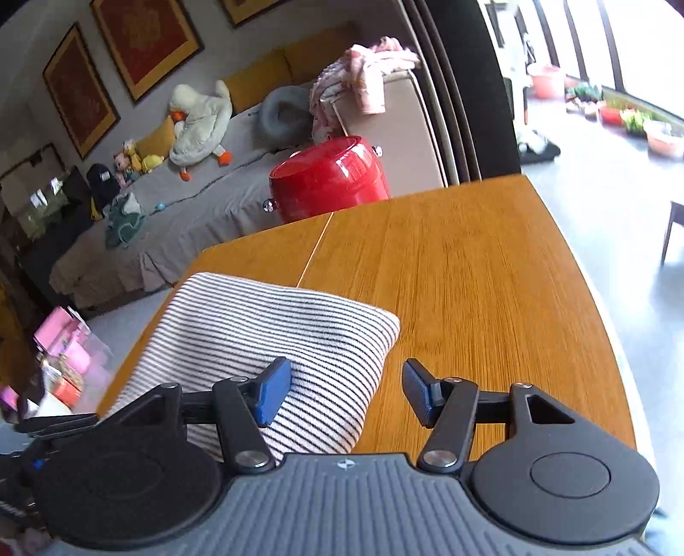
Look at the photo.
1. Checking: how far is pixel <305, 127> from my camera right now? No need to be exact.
133 centimeters
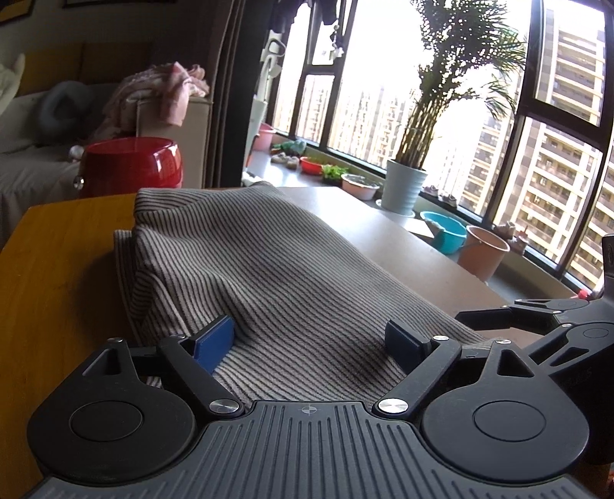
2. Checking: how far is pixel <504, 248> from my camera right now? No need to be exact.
148 centimeters
